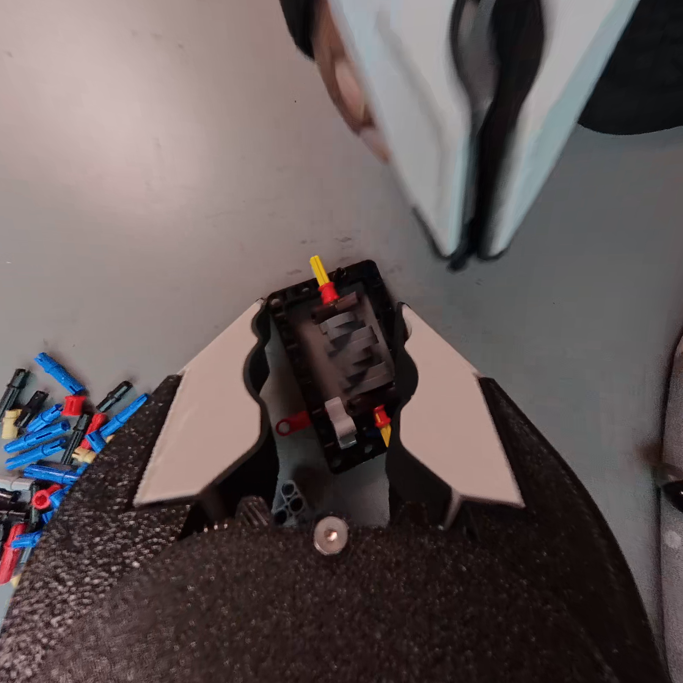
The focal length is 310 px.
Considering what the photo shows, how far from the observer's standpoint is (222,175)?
0.505 feet

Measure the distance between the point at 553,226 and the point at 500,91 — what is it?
13.1 cm

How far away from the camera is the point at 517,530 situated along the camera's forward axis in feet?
0.188

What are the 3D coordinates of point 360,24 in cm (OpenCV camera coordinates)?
(0.4, -6.1, 5.8)

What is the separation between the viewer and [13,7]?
0.149 metres

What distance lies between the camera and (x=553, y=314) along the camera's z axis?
165 millimetres

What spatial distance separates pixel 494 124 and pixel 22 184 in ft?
0.670

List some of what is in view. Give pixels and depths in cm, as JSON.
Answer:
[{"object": "grey table", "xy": [131, 172], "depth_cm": 14.9}]

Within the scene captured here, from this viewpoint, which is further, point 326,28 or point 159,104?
point 159,104

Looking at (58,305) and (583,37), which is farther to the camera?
(58,305)

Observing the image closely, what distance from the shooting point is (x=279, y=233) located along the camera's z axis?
15.5cm

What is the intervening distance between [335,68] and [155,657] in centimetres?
12.4

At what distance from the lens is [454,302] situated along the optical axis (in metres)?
0.160

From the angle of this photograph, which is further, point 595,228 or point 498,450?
point 595,228

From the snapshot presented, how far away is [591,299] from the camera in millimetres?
167

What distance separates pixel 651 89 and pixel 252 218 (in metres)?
0.216

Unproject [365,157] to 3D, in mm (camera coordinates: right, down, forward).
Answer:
(12, -98, 162)

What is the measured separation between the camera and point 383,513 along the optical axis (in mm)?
149
